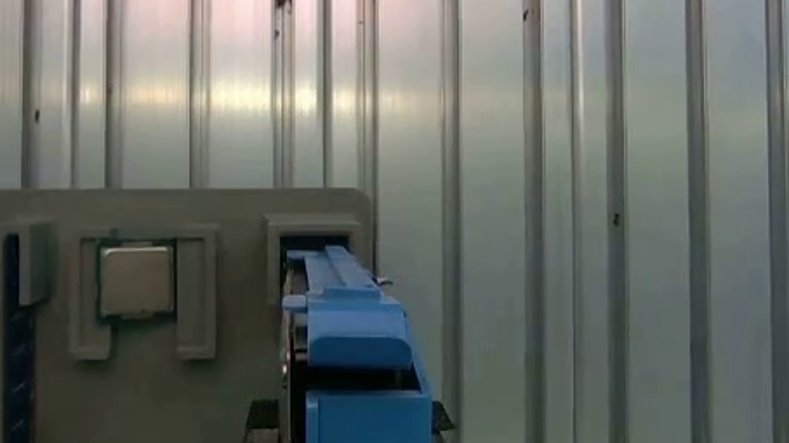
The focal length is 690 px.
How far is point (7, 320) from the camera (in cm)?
29.3
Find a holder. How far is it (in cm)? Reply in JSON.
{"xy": [178, 435], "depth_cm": 31.4}
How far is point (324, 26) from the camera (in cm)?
33.3
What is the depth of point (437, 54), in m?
0.331
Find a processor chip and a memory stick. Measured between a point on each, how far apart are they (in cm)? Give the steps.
Processor chip: pixel (138, 282), depth ≈ 30.7 cm
Memory stick: pixel (11, 369), depth ≈ 29.4 cm
Gap across the image ≈ 6.3 cm
Depth gap = 30.7 - 29.4 = 1.3 cm
Distance = √(gap across the image² + depth gap²) = √(6.3² + 1.3²) = 6.4 cm
